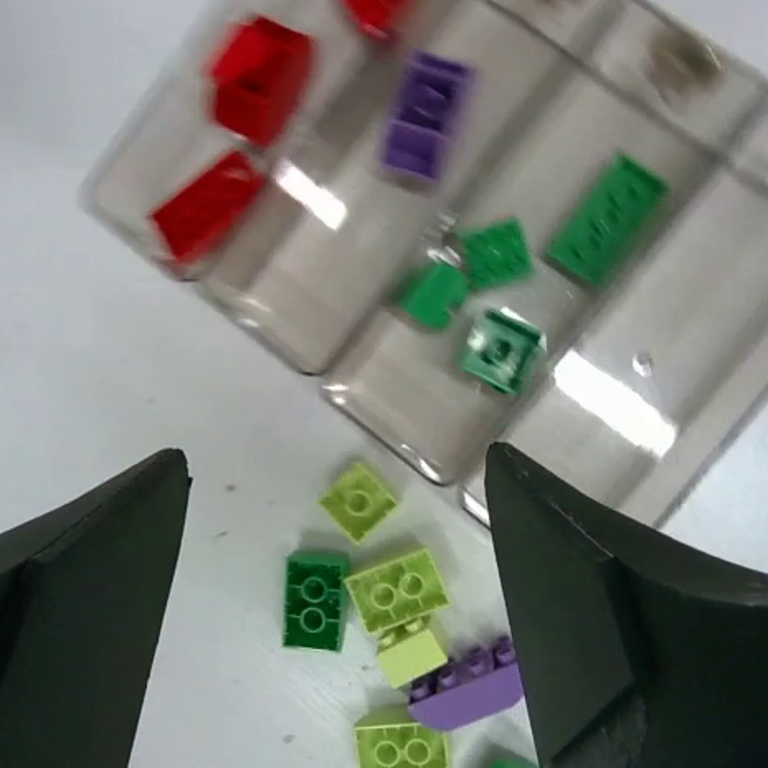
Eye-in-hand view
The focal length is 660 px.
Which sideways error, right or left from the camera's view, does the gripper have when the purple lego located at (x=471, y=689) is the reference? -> Left
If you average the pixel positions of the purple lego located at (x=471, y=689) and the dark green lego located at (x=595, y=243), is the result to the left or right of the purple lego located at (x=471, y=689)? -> Right
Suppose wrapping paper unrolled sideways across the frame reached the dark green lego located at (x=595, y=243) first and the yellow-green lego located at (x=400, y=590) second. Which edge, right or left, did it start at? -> Right
